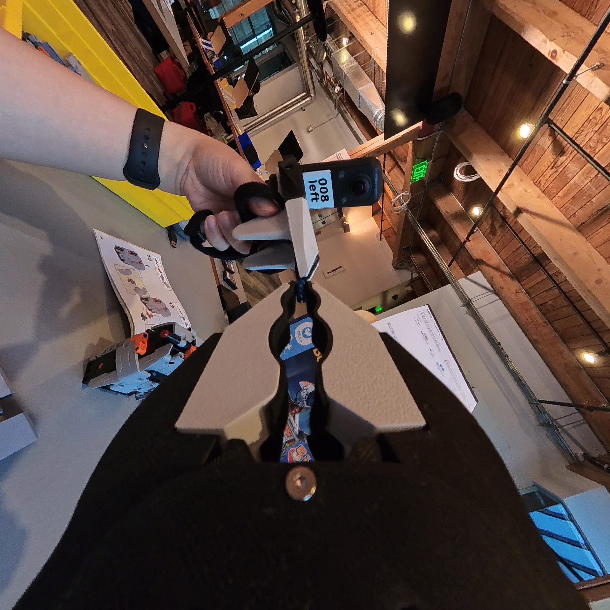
**Question:** Is the separation between the point at (152, 152) and the camera under 0.4 m?
(A) Yes
(B) No
**Answer:** A

**Question:** Is the separation between the point at (579, 77) and the camera under 0.96 m?
(A) Yes
(B) No
**Answer:** B

**Question:** Is the separation between the point at (545, 263) and the camera under 2 m?
(A) Yes
(B) No
**Answer:** B

**Question:** Is the separation between the point at (158, 358) and the camera under 0.6 m?
(A) No
(B) Yes
**Answer:** B

**Question:** Is the separation between the point at (592, 299) and the camera under 2 m?
(A) No
(B) Yes
**Answer:** A

**Question:** Is the separation between the point at (264, 193) and the camera under 0.5 m?
(A) Yes
(B) No
**Answer:** A

**Question:** i need the depth for the point at (410, 9)
(A) 2.25 m
(B) 1.54 m
(C) 1.06 m
**Answer:** A

